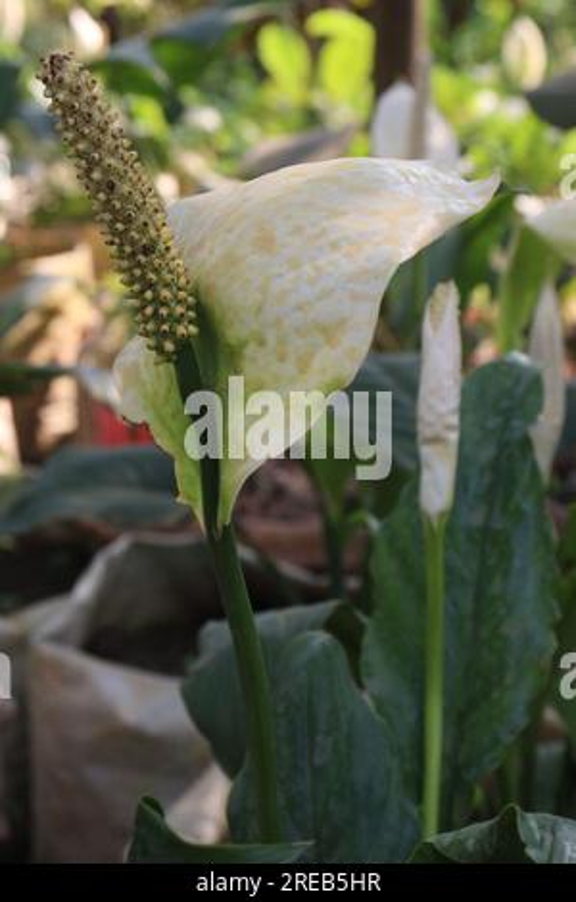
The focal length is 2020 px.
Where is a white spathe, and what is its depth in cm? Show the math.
Position in the image: (294, 284)
Edges: (156, 438), (421, 162)
Apparent span = sqrt((421 - 156)**2 + (438 - 162)**2) = 383 px
True span ~ 11.4 cm
Distance = focal length * true span / apparent span = 2020 * 11.4 / 383 = 60.1 cm
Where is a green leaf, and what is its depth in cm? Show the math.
Position in the image: (475, 590)
Edges: (417, 797), (513, 356)
Apparent span = sqrt((513 - 417)**2 + (797 - 356)**2) = 451 px
True span ~ 18.5 cm
Distance = focal length * true span / apparent span = 2020 * 18.5 / 451 = 82.9 cm
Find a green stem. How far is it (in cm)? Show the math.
Position in the image: (240, 630)
Edges: (187, 346), (279, 837)
Apparent span = sqrt((279 - 187)**2 + (837 - 346)**2) = 500 px
True span ~ 16.3 cm
Distance = focal length * true span / apparent span = 2020 * 16.3 / 500 = 65.9 cm
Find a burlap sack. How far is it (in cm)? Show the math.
Position in the image: (118, 697)
Edges: (72, 858), (156, 536)
Apparent span = sqrt((156 - 72)**2 + (858 - 536)**2) = 333 px
True span ~ 21.3 cm
Distance = focal length * true span / apparent span = 2020 * 21.3 / 333 = 129.2 cm
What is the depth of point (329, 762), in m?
0.763
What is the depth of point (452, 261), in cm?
113.0
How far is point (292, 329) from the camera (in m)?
0.594
